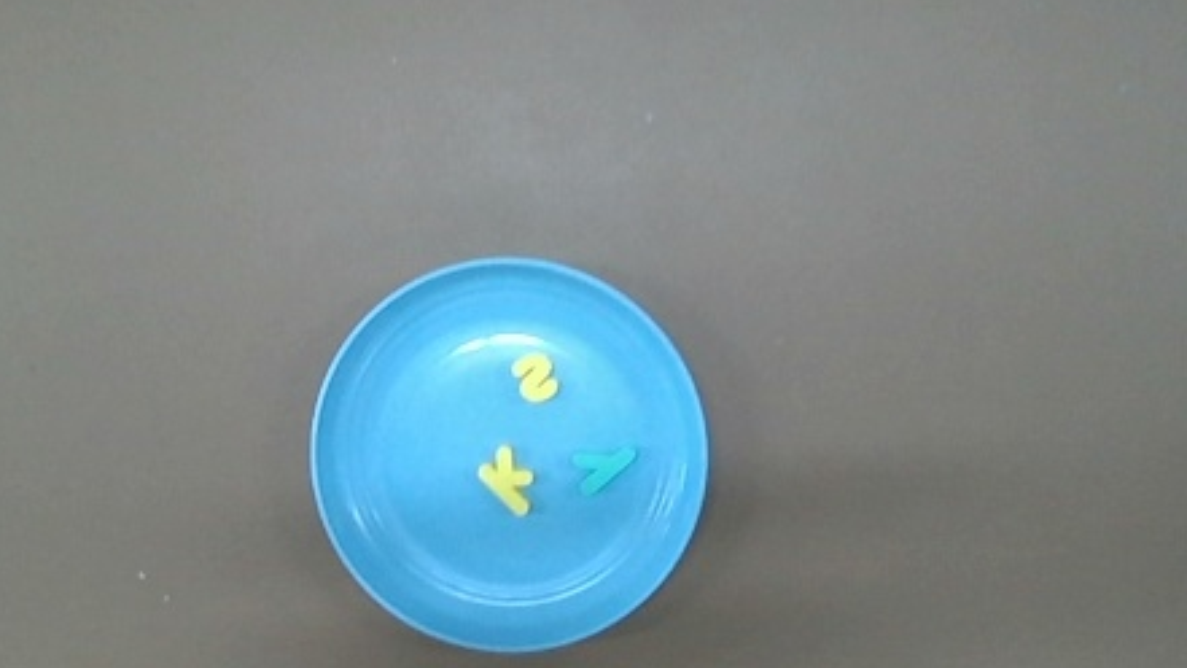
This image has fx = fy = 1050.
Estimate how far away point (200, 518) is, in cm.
55.5
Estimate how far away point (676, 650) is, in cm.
54.5
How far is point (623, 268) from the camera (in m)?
0.529
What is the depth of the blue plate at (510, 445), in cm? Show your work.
Actual size ~ 19.6 cm
Edges: (313, 455), (706, 455)
Apparent size = 706 - 313 = 393 px
Depth = focal length * actual size / apparent size = 1050 * 19.6 / 393 = 52.4 cm
